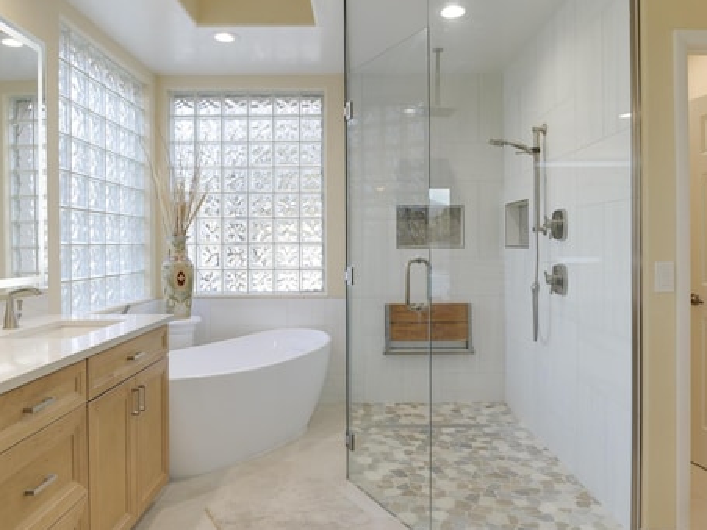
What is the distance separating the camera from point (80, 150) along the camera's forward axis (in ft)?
9.57

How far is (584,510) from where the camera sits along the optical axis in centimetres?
221

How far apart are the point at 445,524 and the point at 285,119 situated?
2.98 m

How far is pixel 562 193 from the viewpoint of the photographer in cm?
244

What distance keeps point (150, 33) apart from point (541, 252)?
268 cm

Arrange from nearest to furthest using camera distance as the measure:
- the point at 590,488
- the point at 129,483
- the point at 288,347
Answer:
the point at 129,483, the point at 590,488, the point at 288,347

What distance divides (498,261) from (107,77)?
274 centimetres

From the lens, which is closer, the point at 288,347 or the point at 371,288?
the point at 371,288

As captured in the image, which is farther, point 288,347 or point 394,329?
point 288,347

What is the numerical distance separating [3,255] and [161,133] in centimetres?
189

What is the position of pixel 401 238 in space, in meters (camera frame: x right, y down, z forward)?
(0.26, -0.15, 2.61)

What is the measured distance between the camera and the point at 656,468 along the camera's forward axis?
1989 mm

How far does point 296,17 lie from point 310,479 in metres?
2.64

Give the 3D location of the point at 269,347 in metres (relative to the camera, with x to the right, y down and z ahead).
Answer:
(-0.60, 0.59, 3.56)

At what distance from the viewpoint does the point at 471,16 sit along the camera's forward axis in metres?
2.36

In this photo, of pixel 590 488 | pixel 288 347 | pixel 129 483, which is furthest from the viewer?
pixel 288 347

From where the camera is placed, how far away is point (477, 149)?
2493 millimetres

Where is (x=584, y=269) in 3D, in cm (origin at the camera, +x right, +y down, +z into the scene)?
(112, 2, 235)

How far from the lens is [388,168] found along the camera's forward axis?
2673 millimetres

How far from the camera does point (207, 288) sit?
387cm

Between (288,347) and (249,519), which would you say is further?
(288,347)

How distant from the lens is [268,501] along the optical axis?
2378 mm

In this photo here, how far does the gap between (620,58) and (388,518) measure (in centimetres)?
225
